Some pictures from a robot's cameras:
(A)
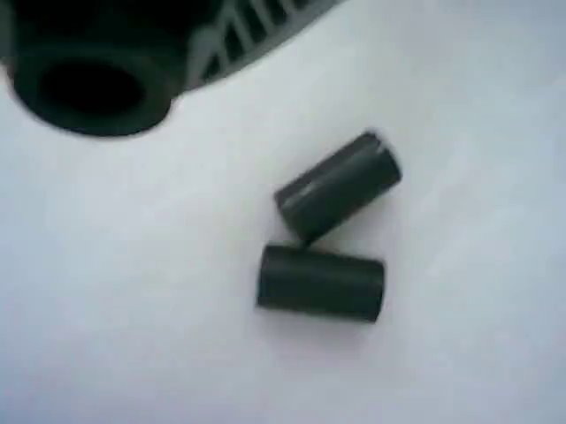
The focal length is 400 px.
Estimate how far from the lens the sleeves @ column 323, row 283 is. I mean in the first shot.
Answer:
0.238 m
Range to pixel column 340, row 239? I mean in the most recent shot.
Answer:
0.287 m
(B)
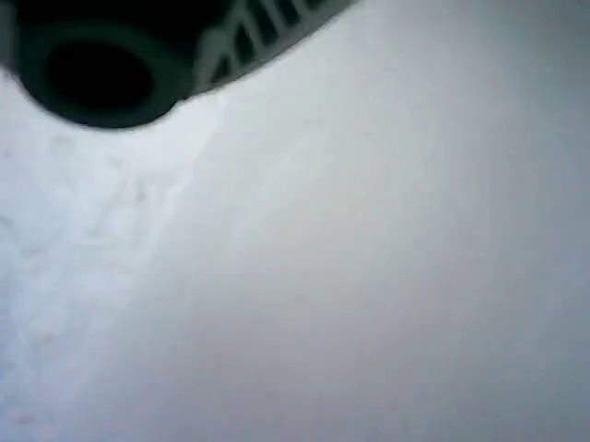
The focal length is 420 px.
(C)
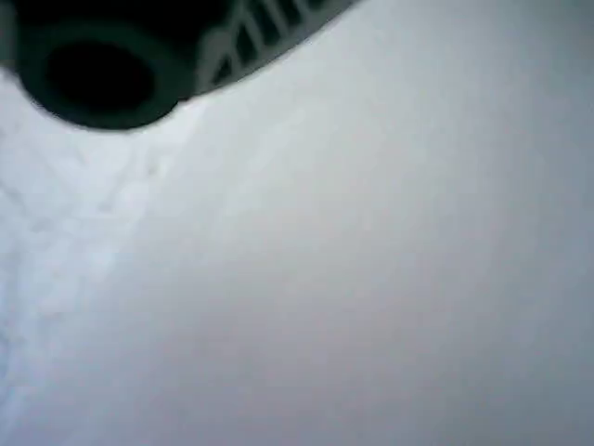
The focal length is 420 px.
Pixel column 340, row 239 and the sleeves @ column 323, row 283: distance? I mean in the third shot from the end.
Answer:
0.056 m
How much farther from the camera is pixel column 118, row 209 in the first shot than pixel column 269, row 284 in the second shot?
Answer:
0.045 m
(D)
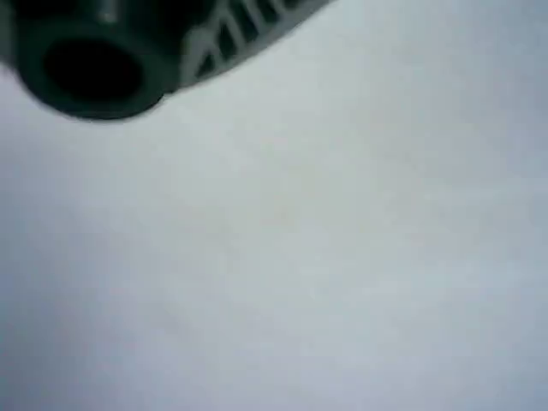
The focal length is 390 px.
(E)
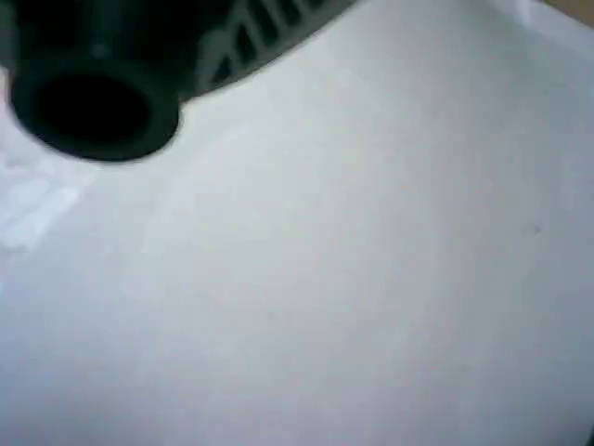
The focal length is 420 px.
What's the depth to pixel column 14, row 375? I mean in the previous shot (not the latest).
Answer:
0.204 m
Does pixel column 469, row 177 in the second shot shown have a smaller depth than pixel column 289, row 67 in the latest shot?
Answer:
nope
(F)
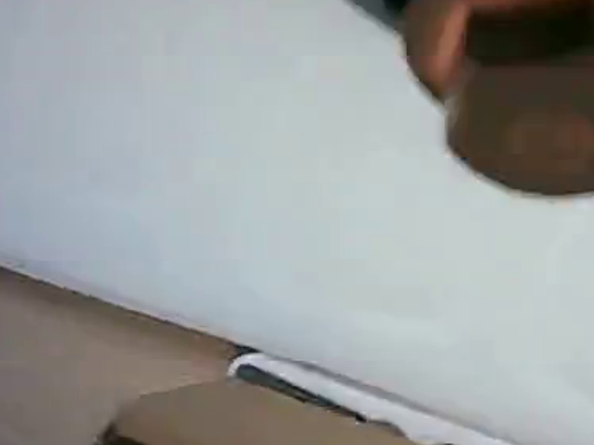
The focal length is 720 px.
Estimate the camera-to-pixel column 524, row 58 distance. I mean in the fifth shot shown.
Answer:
0.170 m
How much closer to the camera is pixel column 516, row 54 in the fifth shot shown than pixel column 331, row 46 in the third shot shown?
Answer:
0.052 m
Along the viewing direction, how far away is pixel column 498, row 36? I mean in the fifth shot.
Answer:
0.166 m
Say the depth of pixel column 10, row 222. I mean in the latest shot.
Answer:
0.264 m
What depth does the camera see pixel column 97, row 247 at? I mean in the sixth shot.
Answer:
0.271 m
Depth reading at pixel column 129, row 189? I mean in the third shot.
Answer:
0.210 m
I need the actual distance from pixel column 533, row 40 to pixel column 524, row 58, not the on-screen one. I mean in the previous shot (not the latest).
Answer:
0.007 m
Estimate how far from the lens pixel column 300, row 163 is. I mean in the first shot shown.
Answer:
0.280 m
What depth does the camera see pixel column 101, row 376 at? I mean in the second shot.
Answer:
0.215 m
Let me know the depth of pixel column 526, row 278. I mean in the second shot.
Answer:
0.245 m
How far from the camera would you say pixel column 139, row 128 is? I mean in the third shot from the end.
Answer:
0.173 m
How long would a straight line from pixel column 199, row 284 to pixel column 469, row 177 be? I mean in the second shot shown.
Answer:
0.160 m
